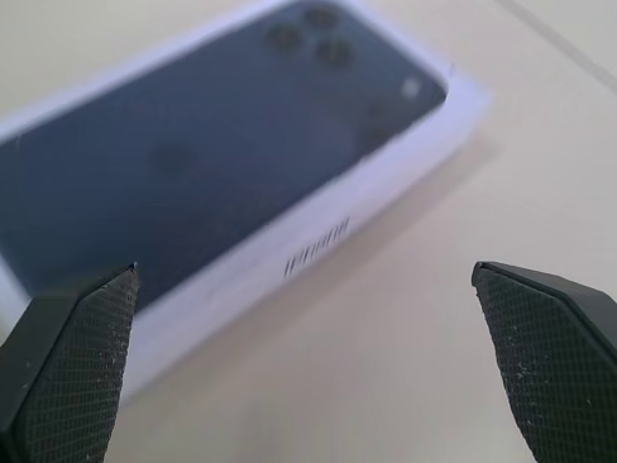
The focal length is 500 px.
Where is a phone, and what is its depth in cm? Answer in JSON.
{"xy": [299, 80], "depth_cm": 18.4}
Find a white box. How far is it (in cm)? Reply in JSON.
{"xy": [307, 232], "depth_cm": 15.8}
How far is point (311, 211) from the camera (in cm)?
15.7
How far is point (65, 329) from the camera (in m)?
0.069
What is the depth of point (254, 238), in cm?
15.0
